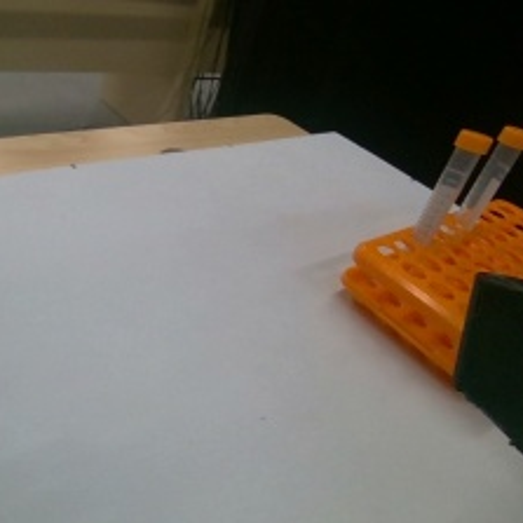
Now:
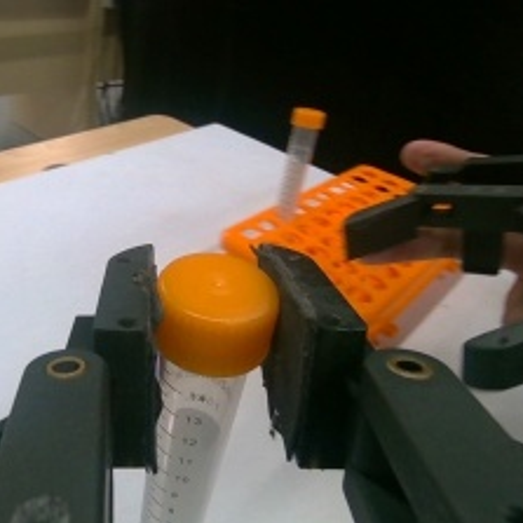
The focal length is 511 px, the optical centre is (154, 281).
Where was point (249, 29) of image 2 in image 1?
[366, 40]
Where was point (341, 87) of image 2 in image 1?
[456, 114]
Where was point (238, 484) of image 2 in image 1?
[361, 507]
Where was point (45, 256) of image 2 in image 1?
[168, 238]
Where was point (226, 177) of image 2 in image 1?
[345, 188]
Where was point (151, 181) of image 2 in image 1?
[270, 180]
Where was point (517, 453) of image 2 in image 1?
on the gripper
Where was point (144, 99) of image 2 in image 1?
[242, 96]
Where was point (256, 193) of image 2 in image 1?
[379, 210]
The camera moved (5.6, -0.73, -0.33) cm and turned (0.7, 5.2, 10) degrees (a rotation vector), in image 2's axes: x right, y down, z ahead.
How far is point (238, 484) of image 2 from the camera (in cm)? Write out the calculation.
In image 1: (361, 507)
Lens distortion: small
With the camera's turn undone = (361, 507) rotated by (-0.7, -5.2, -10) degrees = (345, 472)
Disparity in x = 345 - 238 = 107 px
Pixels from centre = 345 - 154 = 191 px
Depth = (focal length * move right - pixels from centre * move ahead) / disparity = (511 * 5.6 - 191 * (-0.33)) / 107 = (2861.6 - (-63.03)) / 107 = 2924.63 / 107 = 27.3 cm
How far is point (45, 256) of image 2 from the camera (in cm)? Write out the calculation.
In image 1: (168, 238)
Lens distortion: small
With the camera's turn undone = (168, 238) rotated by (-0.7, -5.2, -10) degrees = (115, 246)
Disparity in x = 115 - 45 = 70 px
Pixels from centre = 115 - 154 = -39 px
Depth = (focal length * move right - pixels from centre * move ahead) / disparity = (511 * 5.6 - (-39) * (-0.33)) / 70 = (2861.6 - 12.87) / 70 = 2848.73 / 70 = 40.7 cm
